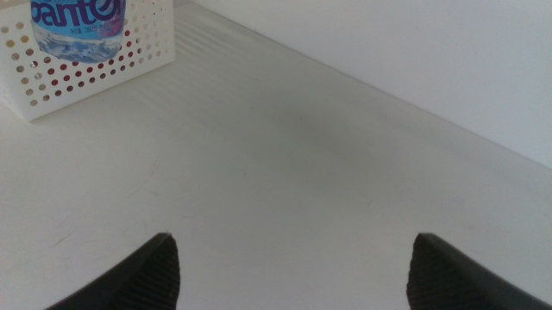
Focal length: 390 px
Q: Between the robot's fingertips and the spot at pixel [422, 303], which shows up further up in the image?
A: the robot's fingertips
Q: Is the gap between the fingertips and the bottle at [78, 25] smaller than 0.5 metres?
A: yep
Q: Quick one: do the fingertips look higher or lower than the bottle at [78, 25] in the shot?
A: lower
